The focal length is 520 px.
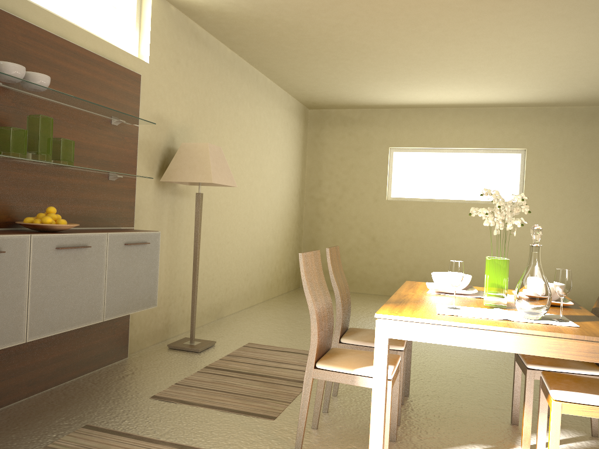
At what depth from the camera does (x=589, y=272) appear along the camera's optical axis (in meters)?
7.44

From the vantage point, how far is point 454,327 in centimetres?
221

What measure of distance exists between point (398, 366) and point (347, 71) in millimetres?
4425

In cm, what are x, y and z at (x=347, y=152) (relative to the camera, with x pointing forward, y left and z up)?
(849, -78, 117)

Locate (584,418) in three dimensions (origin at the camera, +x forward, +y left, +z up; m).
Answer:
(3.34, -1.83, -1.25)

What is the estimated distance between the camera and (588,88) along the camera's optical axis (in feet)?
21.4

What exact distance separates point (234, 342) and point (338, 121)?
480 cm

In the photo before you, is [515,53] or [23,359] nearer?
[23,359]

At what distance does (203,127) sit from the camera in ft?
17.1

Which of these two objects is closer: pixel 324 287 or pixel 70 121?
pixel 324 287

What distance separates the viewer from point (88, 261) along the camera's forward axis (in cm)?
314

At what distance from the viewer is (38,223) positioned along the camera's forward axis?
9.49 feet

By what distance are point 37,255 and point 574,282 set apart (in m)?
7.20

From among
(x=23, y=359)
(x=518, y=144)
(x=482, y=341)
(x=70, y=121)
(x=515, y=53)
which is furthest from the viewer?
(x=518, y=144)

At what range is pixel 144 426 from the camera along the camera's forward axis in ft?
9.39

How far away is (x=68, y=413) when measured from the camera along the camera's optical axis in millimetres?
2983

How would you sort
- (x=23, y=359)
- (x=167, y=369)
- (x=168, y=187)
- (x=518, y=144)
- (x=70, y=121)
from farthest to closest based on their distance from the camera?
(x=518, y=144), (x=168, y=187), (x=167, y=369), (x=70, y=121), (x=23, y=359)

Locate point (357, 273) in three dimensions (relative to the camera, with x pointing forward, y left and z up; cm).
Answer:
(844, -94, -79)

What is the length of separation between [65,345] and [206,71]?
2.99m

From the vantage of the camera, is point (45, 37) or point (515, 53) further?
point (515, 53)

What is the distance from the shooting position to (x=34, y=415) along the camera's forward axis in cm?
293

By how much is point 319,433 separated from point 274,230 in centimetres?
462

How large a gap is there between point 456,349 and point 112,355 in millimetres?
3113
